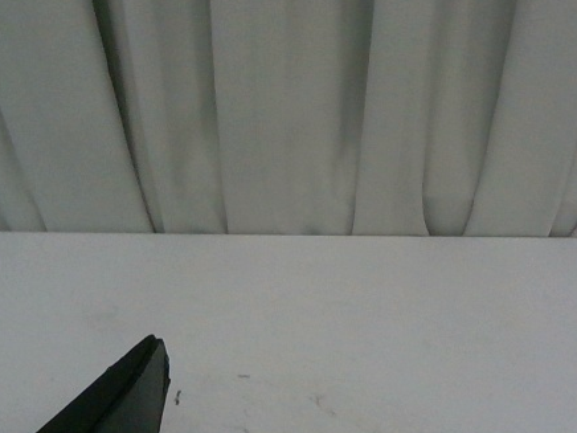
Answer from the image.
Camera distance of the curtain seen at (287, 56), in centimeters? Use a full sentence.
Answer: In this image, the depth of the curtain seen at (287, 56) is roughly 49.3 cm.
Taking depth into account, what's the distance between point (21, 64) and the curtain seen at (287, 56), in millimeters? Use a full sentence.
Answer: A string stretched from point (21, 64) to the curtain seen at (287, 56) would measure 256 mm.
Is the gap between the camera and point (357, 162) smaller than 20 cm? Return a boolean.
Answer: false
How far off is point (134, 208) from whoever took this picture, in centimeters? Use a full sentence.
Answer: Measured from the camera, point (134, 208) is 62.5 cm away.
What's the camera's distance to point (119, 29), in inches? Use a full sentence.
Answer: The range from the camera to point (119, 29) is 20.0 in.
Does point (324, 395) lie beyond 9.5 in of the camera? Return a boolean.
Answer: true
